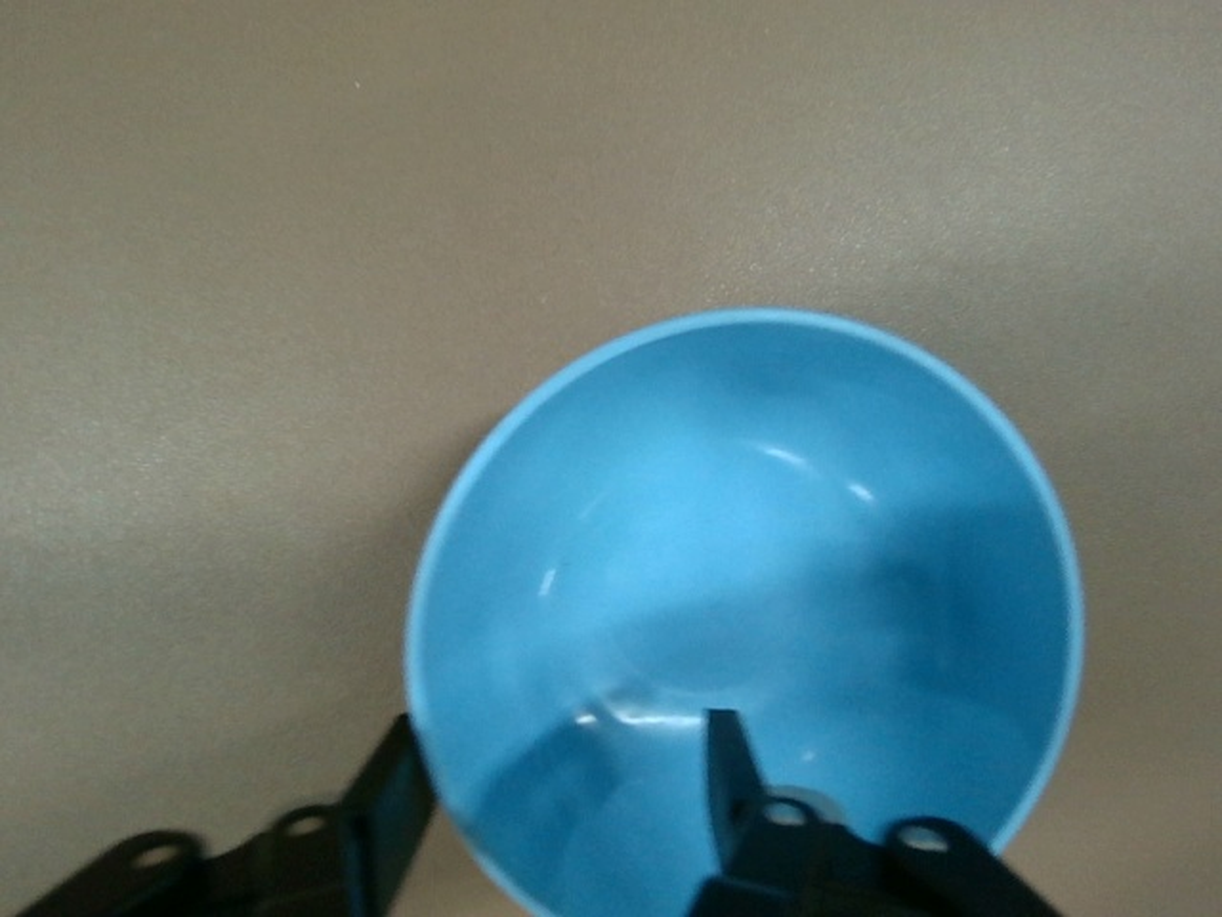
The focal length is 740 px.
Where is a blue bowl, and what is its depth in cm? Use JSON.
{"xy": [766, 514], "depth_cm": 18.5}
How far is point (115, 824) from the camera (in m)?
0.189
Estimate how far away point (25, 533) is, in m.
0.183
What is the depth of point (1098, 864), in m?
0.211
